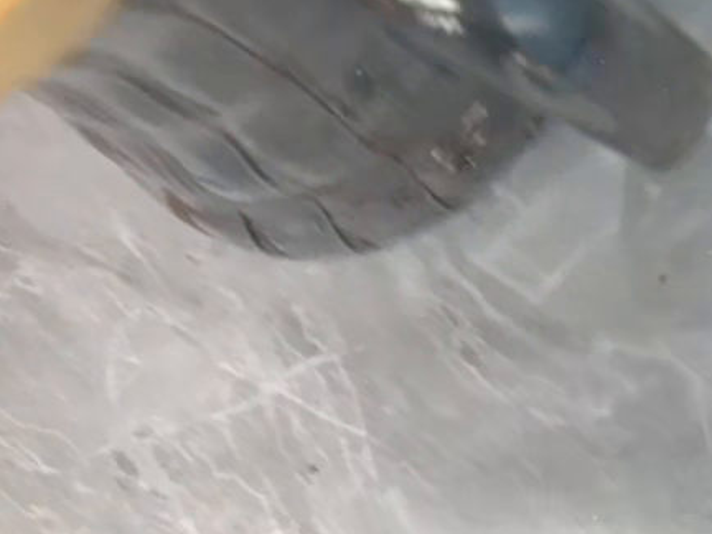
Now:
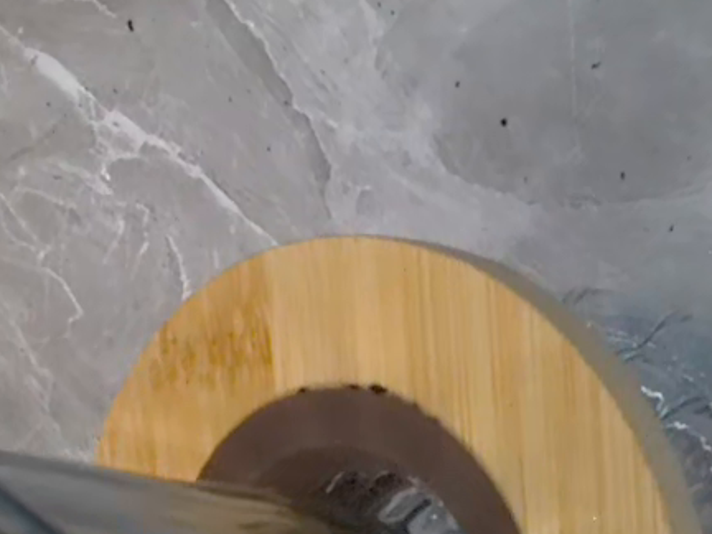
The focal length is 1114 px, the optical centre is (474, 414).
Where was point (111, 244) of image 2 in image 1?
out of view
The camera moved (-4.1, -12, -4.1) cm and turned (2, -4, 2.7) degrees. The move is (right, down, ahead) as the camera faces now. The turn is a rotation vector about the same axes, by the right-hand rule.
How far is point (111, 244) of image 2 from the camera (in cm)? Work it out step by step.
Match in image 1: out of view, so can't triangulate
Depth by eye ≈ 31.1 cm
